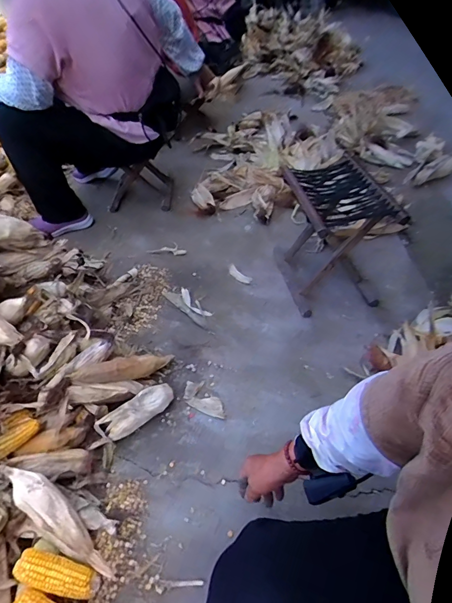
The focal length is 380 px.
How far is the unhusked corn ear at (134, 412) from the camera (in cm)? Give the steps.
Opposite edges: (101, 436), (171, 388)
True size ≈ 19.9 cm
Apparent size = √((171 − 101)² + (436 − 388)²) = 85 px
Distance = focal length × true size / apparent size = 380 × 19.9 / 85 = 89.0 cm
